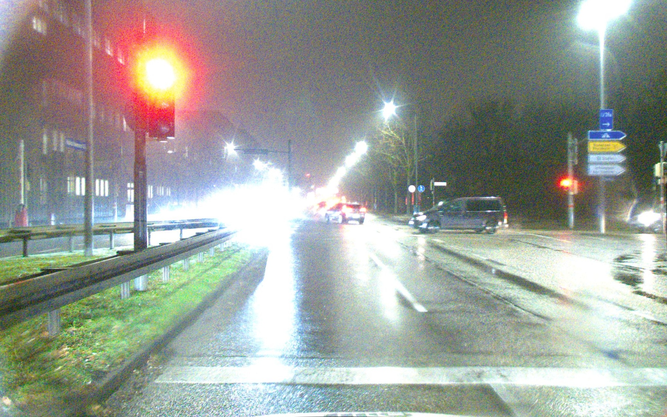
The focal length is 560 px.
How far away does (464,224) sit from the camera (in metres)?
27.6

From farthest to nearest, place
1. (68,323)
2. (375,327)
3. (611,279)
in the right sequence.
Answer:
(611,279), (375,327), (68,323)

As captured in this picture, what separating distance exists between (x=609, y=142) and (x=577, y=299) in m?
19.3

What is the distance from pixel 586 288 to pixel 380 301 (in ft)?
14.0

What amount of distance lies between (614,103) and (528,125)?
30.1 m

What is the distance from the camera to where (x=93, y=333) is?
557 centimetres

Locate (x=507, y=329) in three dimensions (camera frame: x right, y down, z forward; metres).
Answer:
(2.13, 1.50, 7.12)

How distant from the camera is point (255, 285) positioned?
1083cm

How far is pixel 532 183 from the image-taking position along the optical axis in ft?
185

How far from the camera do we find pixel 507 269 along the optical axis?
13.4 metres

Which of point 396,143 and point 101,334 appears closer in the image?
point 101,334

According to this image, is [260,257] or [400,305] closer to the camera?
[400,305]

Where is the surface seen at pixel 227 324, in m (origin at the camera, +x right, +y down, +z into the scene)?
(-1.44, 1.47, 7.24)

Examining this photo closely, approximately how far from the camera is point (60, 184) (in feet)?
168

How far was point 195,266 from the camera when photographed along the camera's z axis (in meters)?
11.6

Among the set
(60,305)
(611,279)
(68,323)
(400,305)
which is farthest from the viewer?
(611,279)

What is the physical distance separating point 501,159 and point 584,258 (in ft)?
163

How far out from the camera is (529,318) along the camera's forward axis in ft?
25.5

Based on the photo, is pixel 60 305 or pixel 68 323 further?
pixel 68 323

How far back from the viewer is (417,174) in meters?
52.9

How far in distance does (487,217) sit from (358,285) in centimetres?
1845

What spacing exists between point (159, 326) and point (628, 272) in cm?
1100

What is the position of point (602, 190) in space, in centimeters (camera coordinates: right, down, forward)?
(2372, -128, 5057)
